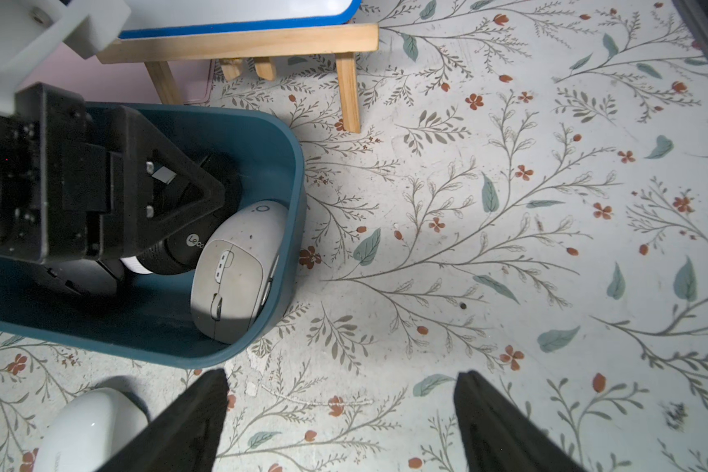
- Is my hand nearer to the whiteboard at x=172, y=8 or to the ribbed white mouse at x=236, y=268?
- the ribbed white mouse
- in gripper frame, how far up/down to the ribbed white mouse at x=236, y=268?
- 2.3 cm down
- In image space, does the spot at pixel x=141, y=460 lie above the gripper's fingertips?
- no
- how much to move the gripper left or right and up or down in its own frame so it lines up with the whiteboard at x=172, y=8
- 12.7 cm left, 13.0 cm up
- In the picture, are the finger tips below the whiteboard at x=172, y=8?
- yes
